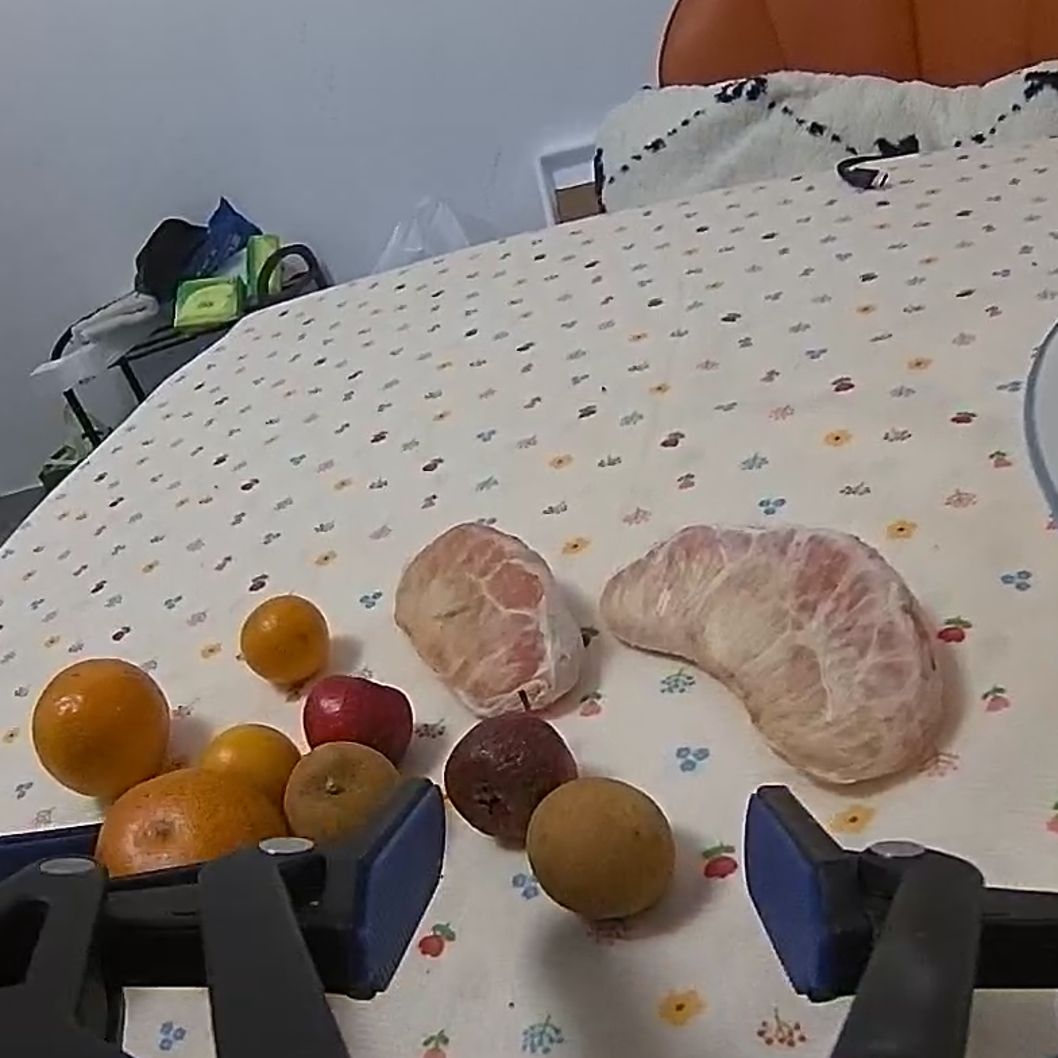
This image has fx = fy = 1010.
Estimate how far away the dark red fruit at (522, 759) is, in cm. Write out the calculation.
Real size: about 2.5 cm
Edge pixels: (464, 818), (554, 728)
Size in the image = sqrt((554 - 464)^2 + (818 - 728)^2) = 127 px
Distance from the camera = focal length * real size / size in the image = 1010 * 2.5 / 127 = 19.9 cm
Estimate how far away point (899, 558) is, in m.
0.230
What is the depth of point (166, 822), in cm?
17.9
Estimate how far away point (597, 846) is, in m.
0.166
